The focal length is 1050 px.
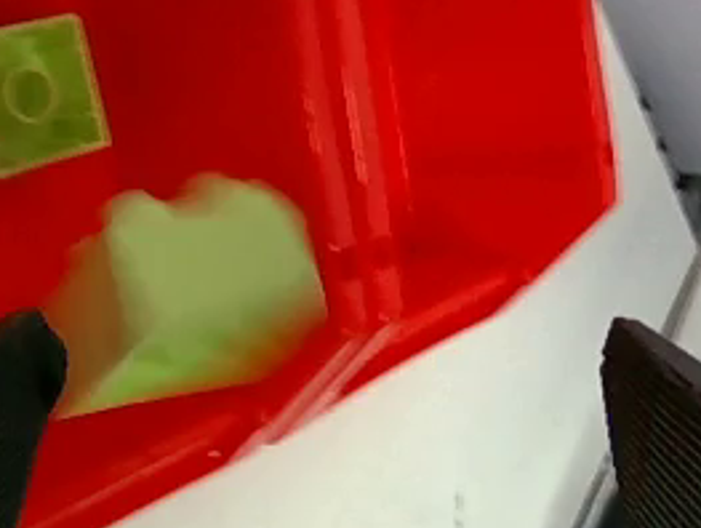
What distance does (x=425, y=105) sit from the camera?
347 mm

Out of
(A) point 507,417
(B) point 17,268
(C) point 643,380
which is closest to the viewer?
(C) point 643,380

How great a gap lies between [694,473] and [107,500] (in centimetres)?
15.4

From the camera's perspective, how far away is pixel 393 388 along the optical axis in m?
0.370

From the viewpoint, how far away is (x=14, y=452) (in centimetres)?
13.7

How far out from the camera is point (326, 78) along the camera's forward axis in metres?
0.224

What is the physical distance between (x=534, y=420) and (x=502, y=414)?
0.026 meters

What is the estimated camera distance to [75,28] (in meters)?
0.240

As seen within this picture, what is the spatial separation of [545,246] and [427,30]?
80 millimetres

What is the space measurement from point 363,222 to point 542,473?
246mm

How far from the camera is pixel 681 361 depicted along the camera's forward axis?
0.125 m

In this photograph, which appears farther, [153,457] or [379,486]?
[379,486]

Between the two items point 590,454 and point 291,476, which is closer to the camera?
point 291,476

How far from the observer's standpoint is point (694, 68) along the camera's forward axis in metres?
0.518

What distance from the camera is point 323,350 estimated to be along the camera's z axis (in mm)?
240

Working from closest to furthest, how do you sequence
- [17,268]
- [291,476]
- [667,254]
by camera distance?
[17,268] → [291,476] → [667,254]

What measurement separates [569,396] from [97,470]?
275 millimetres

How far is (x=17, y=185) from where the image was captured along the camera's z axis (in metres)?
0.256

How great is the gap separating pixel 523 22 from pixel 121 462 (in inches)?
6.98

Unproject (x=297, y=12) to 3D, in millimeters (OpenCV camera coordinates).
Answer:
(-11, -53, 218)

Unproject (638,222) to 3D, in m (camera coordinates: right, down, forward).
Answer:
(0.138, -0.020, 0.497)

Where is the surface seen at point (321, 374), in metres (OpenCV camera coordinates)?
(-0.007, 0.026, 0.249)

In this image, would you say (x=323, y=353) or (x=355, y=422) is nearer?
(x=323, y=353)
